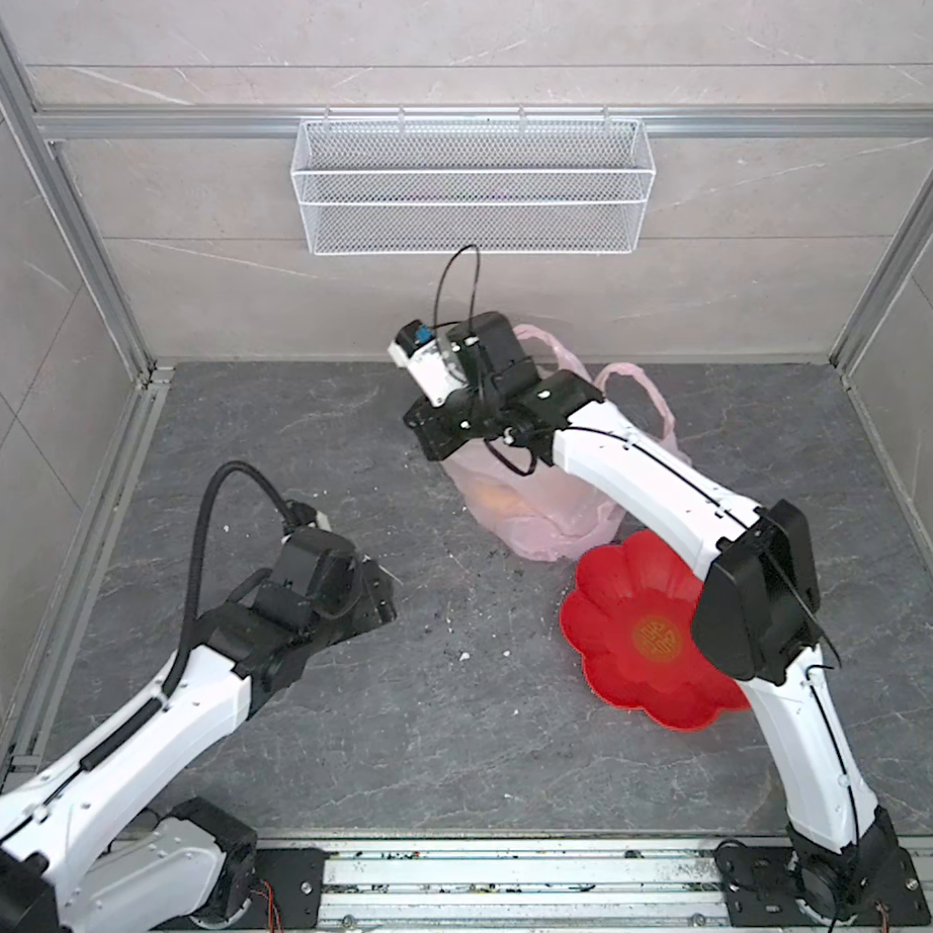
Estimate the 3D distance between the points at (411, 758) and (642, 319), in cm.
74.8
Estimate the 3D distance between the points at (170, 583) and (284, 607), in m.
0.42
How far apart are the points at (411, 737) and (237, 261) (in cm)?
72.0
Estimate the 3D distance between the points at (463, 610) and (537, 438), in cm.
35.9
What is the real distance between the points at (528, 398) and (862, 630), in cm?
59.0
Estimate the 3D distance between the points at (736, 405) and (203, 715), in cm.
93.4
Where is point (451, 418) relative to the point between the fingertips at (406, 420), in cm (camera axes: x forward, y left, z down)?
-10.9, -5.7, -0.1
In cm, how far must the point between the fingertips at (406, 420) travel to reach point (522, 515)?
20.8
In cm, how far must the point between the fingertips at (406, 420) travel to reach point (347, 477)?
21.5
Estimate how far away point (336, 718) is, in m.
0.86
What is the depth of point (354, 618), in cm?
75.2
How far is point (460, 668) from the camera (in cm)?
90.0
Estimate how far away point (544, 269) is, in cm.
113.1
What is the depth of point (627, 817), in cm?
79.9
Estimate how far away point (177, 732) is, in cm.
50.3
